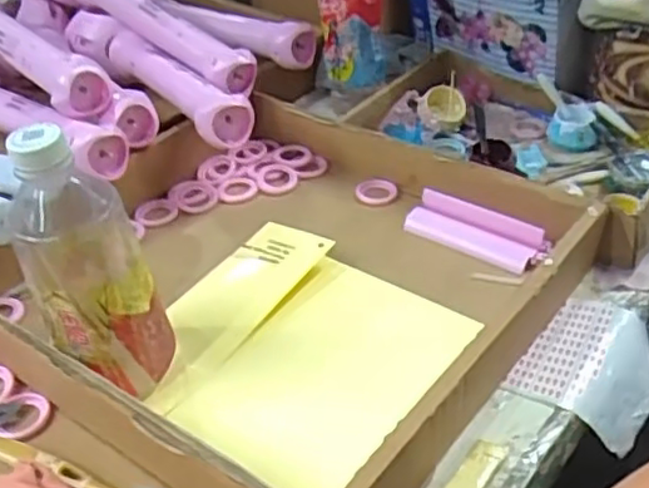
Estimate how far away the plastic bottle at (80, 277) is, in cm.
46.6
